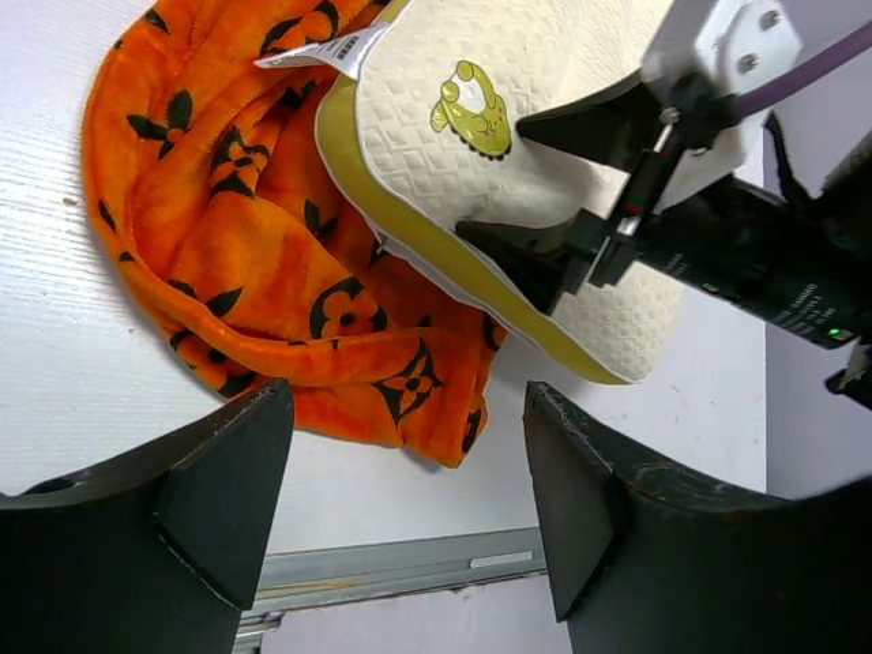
**Question:** How far does the TCP still need to travel forward to reach the level of the white label at (344, 53), in inches?
**Answer:** The white label at (344, 53) is 8.6 inches ahead.

**Question:** Which way is the white label at (344, 53), left or right of the gripper jaws?
**Answer:** Left, no doubt.

